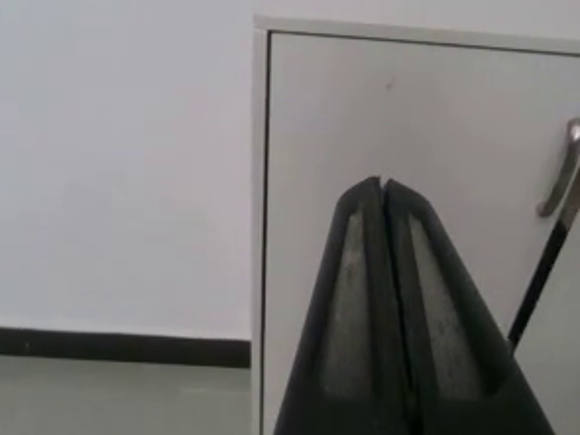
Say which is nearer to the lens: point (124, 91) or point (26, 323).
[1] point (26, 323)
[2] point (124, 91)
2
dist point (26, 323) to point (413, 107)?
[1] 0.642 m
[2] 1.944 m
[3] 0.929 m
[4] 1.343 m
3
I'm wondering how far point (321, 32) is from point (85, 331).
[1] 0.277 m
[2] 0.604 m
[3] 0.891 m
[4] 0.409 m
3
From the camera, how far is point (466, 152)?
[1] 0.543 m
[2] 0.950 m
1
